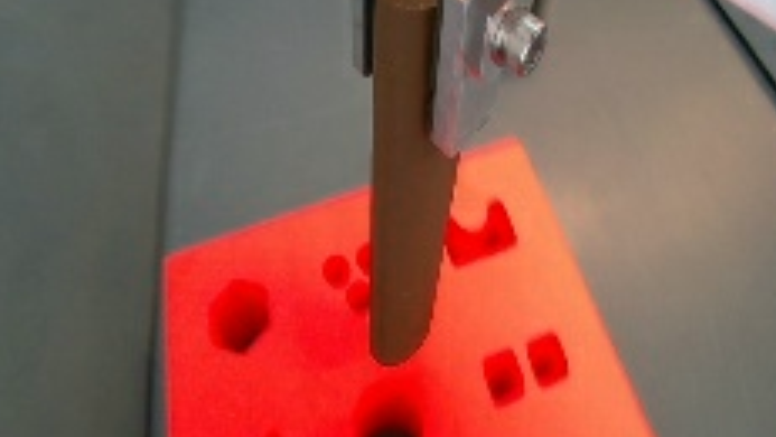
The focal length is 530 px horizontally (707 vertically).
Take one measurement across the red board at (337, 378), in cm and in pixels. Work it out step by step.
Physical size ≈ 23.8 cm
Opposite edges: (169, 378), (626, 378)
Size in pixels = 626 − 169 = 457 px
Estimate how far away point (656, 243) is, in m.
0.36
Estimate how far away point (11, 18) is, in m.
0.36
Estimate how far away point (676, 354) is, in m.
0.33
